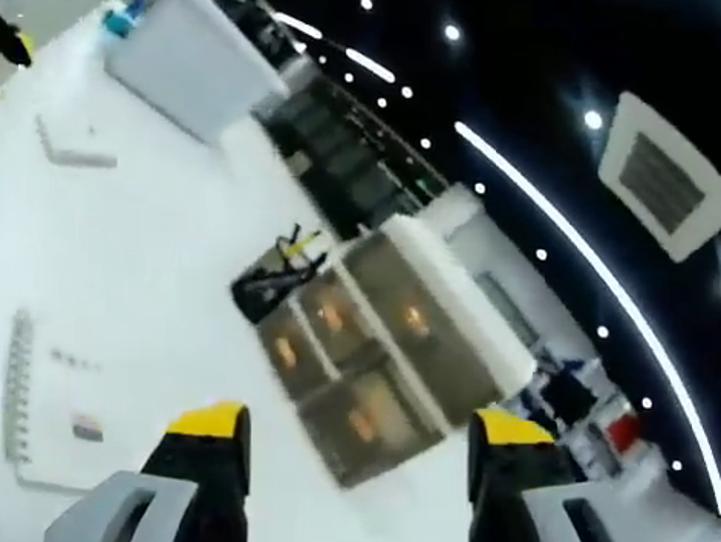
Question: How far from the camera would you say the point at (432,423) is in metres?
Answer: About 0.28 m

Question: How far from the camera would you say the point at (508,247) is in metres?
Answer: About 5.04 m

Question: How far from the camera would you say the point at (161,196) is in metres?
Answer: About 0.39 m

